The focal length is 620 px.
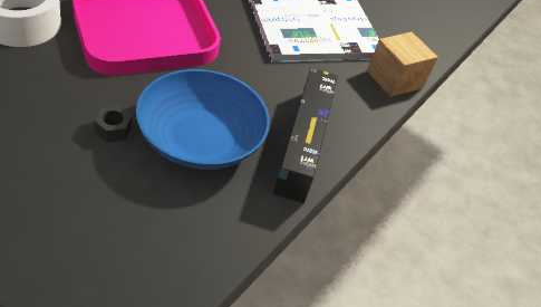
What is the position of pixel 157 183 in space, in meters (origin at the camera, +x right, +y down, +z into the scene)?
(-0.126, 0.034, 0.682)

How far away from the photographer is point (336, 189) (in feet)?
2.42

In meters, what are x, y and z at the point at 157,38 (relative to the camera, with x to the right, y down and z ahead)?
(-0.157, -0.161, 0.848)

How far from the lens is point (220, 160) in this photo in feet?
2.34

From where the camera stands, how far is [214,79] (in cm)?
76.9

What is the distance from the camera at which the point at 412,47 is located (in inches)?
33.32

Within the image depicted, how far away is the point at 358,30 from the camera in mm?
926

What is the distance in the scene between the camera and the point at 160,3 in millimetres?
903

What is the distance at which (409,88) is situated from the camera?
867 millimetres

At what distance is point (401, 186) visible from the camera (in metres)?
1.73

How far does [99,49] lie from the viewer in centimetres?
81.0

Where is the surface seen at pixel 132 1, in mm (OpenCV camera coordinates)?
(-205, -225, 895)
